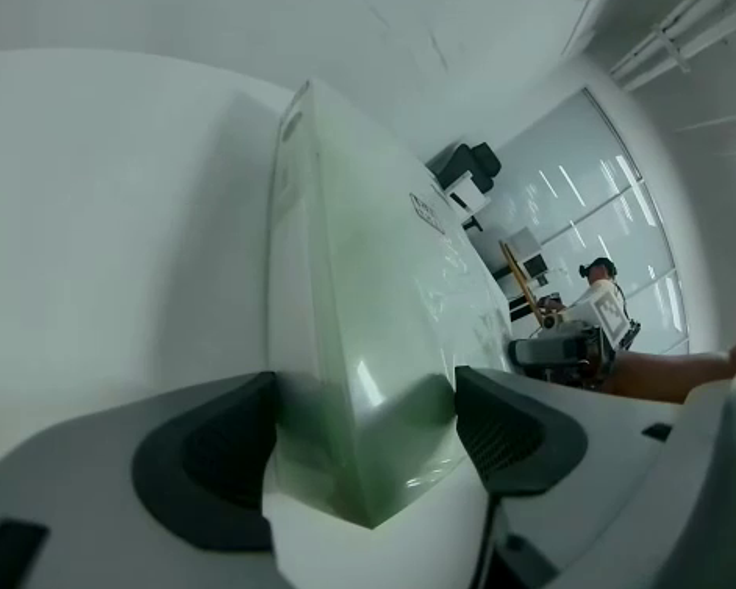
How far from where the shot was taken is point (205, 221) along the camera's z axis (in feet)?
0.383

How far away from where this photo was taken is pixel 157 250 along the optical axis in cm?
9.1

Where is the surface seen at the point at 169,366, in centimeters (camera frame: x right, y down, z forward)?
(-8.0, 3.2, 8.1)

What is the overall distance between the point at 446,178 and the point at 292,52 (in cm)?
187.4

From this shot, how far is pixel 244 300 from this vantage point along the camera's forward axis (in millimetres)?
118

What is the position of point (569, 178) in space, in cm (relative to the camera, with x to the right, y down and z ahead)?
(198.8, -105.6, 169.5)

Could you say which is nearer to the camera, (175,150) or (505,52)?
(175,150)

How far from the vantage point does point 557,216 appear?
191.2 cm

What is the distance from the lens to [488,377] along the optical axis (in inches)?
3.09

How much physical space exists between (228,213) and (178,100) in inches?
5.15

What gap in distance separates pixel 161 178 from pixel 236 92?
0.176m

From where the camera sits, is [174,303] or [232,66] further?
[232,66]

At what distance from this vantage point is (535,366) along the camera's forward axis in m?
0.197

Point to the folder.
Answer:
(353, 306)

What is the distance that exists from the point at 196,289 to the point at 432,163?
7.706 ft

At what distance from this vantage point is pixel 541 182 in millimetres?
1836

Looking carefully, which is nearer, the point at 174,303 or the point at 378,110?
the point at 174,303

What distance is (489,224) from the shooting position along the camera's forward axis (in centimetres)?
225.3
